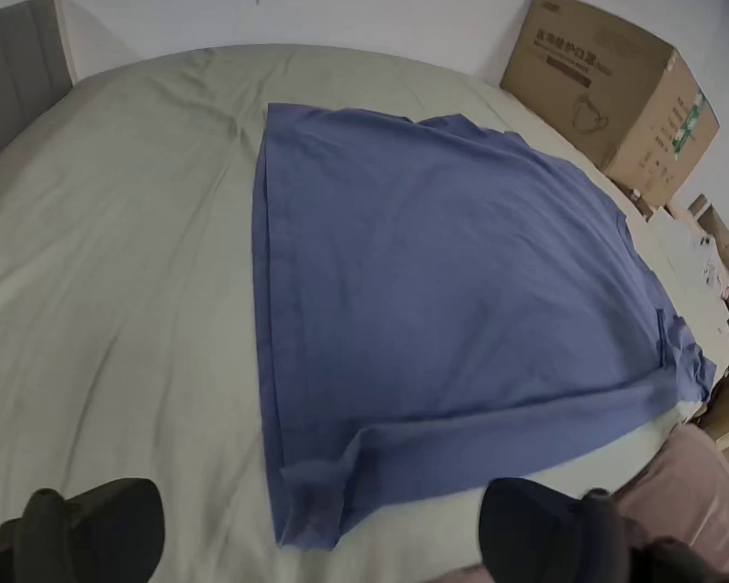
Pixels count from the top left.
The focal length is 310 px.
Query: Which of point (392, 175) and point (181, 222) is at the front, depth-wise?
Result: point (181, 222)
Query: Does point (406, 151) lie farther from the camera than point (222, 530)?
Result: yes
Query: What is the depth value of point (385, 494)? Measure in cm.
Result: 14.3 cm
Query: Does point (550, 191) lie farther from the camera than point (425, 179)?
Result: yes
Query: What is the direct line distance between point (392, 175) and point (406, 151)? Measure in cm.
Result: 7.0 cm
